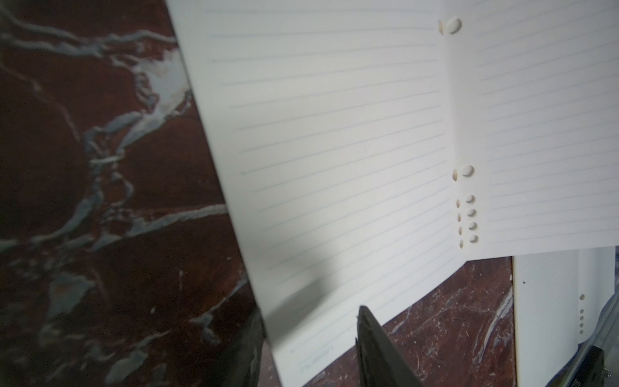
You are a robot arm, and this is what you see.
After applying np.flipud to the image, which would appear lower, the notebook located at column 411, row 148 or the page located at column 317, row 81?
the page
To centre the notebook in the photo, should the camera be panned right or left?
right
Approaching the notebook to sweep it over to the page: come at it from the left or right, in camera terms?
right
